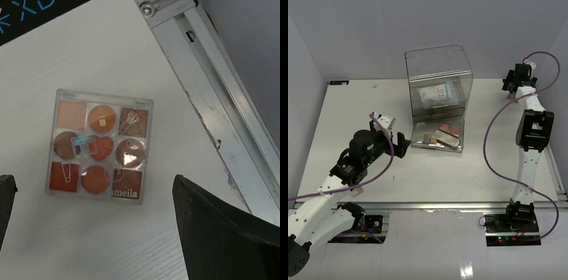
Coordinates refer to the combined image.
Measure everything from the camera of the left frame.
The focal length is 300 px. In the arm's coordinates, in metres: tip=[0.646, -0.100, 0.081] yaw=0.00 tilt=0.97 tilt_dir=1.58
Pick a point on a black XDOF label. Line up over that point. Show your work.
Black XDOF label: pixel (40, 5)
Spot straight below the gripper: (97, 182)
Offset right in the picture: about -0.041 m
Offset up in the picture: about 0.125 m
Picture right, in the arm's axes = (cos(yaw), sin(yaw)) = (cos(0.00), sin(0.00)) = (1.000, 0.000)
Picture up, in the arm's axes = (-sin(yaw), cos(yaw)) = (0.000, 1.000)
Move = offset right * picture right + offset up * picture up = -0.041 * (1.000, 0.000) + 0.125 * (0.000, 1.000) = (-0.041, 0.125) m
New position = tip + move = (0.646, -0.100) + (-0.041, 0.125) = (0.605, 0.025) m
Length of the move = sqrt((-0.041)^2 + 0.125^2) = 0.132 m
Lined up before moving (within 0.02 m)? 0.132 >= 0.02, so no
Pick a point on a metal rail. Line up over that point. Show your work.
Metal rail: pixel (229, 117)
Spot straight below the gripper: (97, 182)
Offset right in the picture: about 0.098 m
Offset up in the picture: about 0.049 m
Picture right, in the arm's axes = (cos(yaw), sin(yaw)) = (cos(0.00), sin(0.00)) = (1.000, 0.000)
Picture up, in the arm's axes = (-sin(yaw), cos(yaw)) = (0.000, 1.000)
Move = offset right * picture right + offset up * picture up = 0.098 * (1.000, 0.000) + 0.049 * (0.000, 1.000) = (0.098, 0.049) m
New position = tip + move = (0.646, -0.100) + (0.098, 0.049) = (0.744, -0.051) m
Length of the move = sqrt(0.098^2 + 0.049^2) = 0.110 m
Lined up before moving (within 0.02 m)? 0.110 >= 0.02, so no
